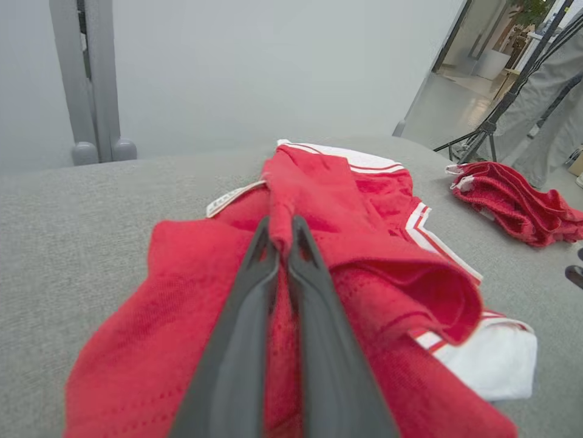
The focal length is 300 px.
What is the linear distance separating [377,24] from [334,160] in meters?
0.609

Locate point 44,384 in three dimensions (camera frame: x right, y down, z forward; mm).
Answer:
(-113, 76, 126)

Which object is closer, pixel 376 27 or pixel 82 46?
pixel 82 46

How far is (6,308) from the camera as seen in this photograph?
144 mm

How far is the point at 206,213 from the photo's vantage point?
0.809ft

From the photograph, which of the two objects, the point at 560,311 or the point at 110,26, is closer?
the point at 560,311

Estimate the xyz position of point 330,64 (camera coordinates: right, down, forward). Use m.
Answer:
(0.096, -0.377, 0.713)

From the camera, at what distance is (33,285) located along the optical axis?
0.516 feet

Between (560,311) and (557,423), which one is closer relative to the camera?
(557,423)

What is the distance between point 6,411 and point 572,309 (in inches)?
18.10

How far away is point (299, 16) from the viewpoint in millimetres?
586

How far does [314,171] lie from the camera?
30.5 cm

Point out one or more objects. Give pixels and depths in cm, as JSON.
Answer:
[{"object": "pale grey wall", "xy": [249, 61], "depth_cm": 57.9}]

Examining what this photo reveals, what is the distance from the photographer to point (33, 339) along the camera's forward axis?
138 millimetres

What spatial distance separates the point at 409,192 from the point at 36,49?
54.0 centimetres

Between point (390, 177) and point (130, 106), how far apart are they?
451 millimetres

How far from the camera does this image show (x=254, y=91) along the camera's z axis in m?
0.630

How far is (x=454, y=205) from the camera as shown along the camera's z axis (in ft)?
1.342
